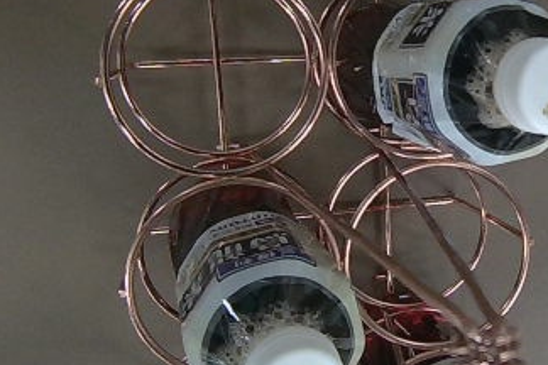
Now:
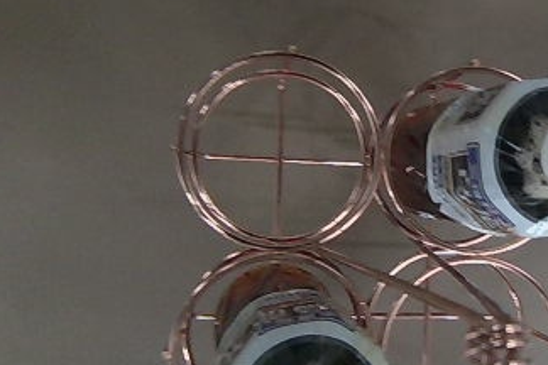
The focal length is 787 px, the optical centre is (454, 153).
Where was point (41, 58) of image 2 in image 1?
out of view
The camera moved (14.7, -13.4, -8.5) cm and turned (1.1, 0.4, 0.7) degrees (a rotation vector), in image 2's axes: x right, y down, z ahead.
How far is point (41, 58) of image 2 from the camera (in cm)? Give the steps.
Match in image 1: out of view, so can't triangulate
Depth by eye ≈ 45.3 cm
